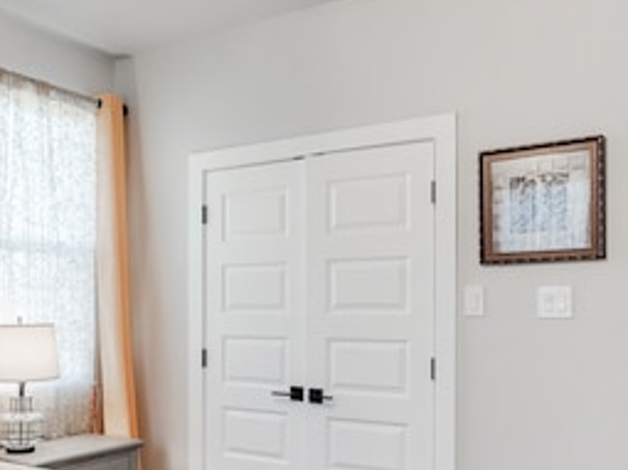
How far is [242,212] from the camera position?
12.3 ft

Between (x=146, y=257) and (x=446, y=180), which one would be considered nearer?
(x=446, y=180)

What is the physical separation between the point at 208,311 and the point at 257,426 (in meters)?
0.64

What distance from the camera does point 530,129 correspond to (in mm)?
3039

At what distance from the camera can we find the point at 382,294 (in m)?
3.30

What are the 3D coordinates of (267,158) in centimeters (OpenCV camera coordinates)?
(-24, -36, 366)

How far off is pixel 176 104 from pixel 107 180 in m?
0.55

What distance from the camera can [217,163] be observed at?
3.82 meters

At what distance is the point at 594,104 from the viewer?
2.92m

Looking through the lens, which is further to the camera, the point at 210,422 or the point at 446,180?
the point at 210,422

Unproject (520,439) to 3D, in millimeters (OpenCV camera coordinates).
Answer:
(799, 804, 2938)

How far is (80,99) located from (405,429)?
2353mm

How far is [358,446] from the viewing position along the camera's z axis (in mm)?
3306

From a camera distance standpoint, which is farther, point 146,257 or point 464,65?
point 146,257

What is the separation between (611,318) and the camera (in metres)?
2.81

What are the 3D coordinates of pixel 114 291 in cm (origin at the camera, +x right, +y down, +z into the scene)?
(-107, 31, 390)

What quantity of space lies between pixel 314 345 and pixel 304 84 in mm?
1229

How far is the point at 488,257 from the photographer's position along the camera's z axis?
120 inches

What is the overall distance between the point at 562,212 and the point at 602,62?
56 cm

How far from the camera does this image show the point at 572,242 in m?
2.90

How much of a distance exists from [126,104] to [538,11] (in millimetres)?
2221
